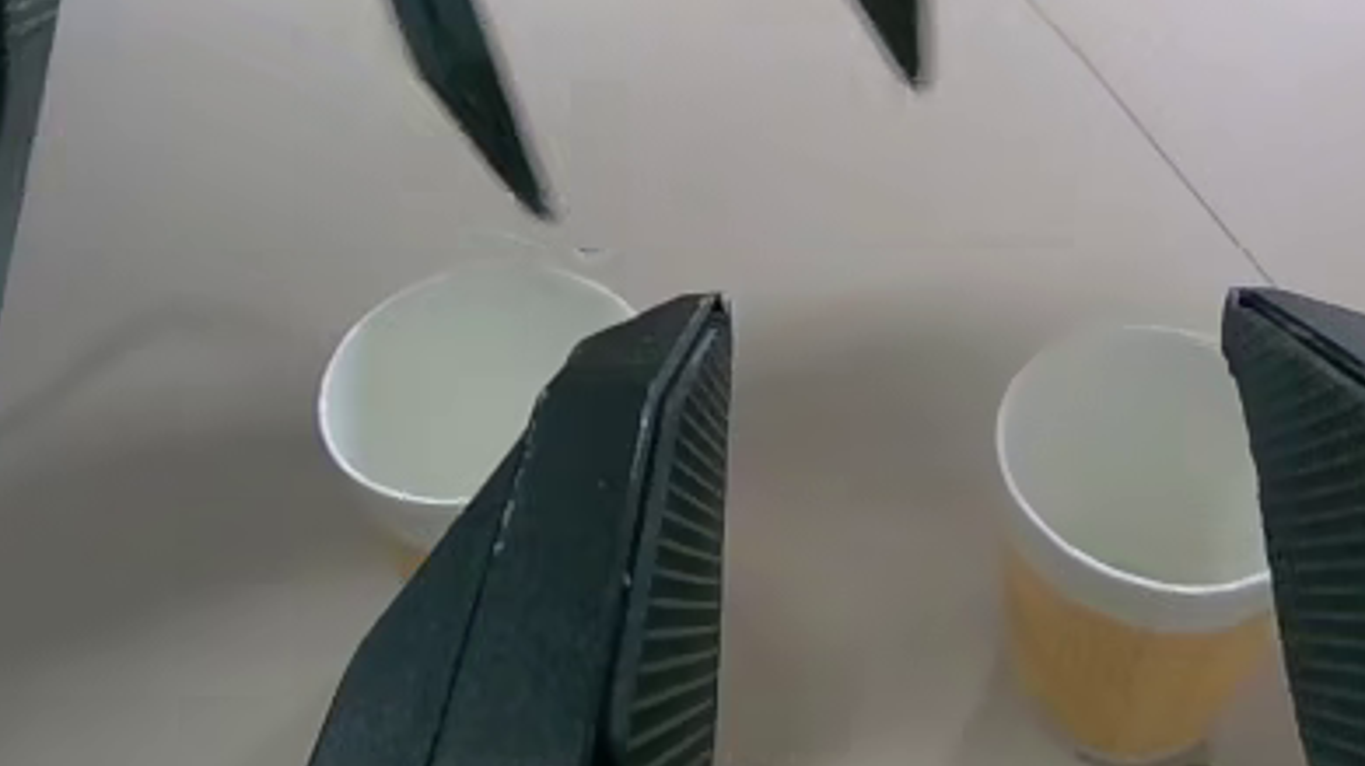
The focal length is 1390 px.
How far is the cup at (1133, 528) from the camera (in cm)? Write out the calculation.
Actual span: about 10.2 cm
Opposite edges: (1120, 329), (1149, 761)
Apparent span = sqrt((1149 - 1120)^2 + (761 - 329)^2) = 433 px
Depth = focal length * actual span / apparent span = 1390 * 10.2 / 433 = 32.7 cm
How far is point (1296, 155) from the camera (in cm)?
50.0
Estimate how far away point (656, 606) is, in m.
0.068
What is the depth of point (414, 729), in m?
0.062
